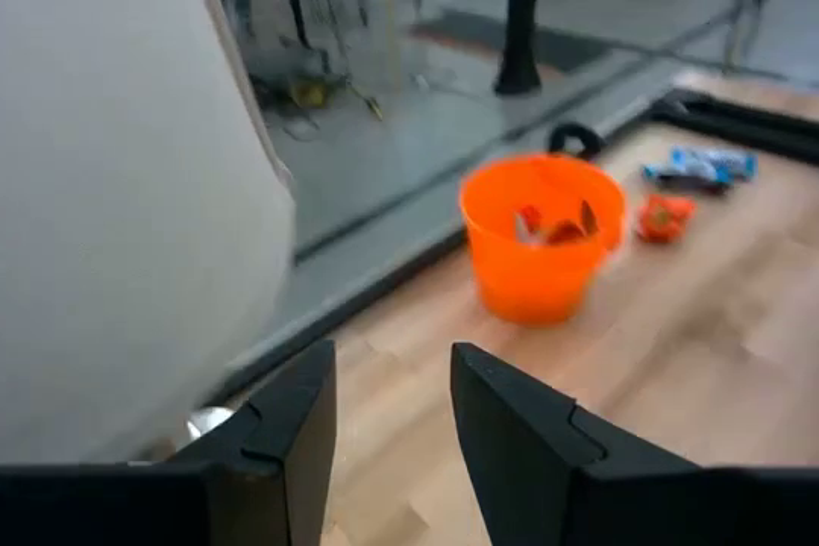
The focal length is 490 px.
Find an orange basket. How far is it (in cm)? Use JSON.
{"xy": [533, 278], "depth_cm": 43.8}
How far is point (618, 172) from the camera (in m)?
0.646
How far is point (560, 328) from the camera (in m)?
0.483
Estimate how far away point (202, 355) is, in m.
0.175
